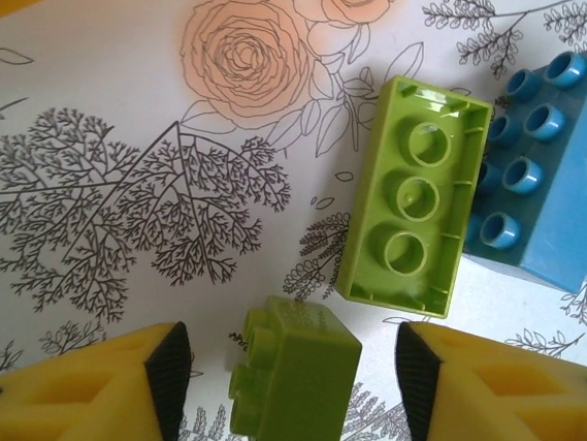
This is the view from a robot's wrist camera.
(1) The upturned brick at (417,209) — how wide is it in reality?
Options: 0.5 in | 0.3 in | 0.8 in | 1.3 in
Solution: 1.3 in
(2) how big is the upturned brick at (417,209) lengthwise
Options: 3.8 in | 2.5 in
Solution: 2.5 in
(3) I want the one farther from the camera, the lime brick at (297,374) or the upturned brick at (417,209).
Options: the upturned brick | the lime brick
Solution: the upturned brick
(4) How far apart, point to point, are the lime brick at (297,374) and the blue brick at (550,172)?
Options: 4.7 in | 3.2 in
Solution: 3.2 in
